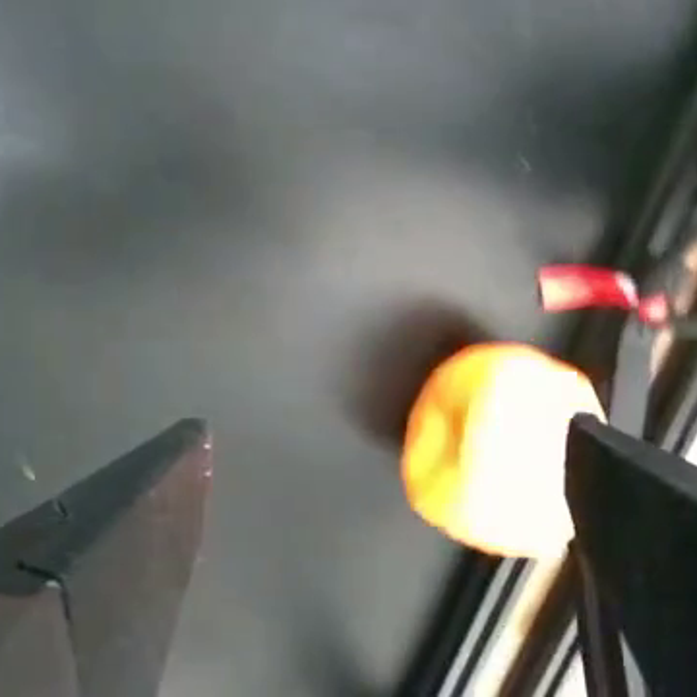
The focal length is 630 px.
Zoomed in at the bottom of this image and scrolling up, which of the red tag at (599, 291) or the orange at (488, 471) comes into view first? the orange
To slide the orange at (488, 471) to the horizontal centre of the photo, which way should it move, right or left? left
To widen the gap between the red tag at (599, 291) and the orange at (488, 471) by nudging only the orange at (488, 471), which side of the orange at (488, 471) do you touch, left or right, in the camera's view? right
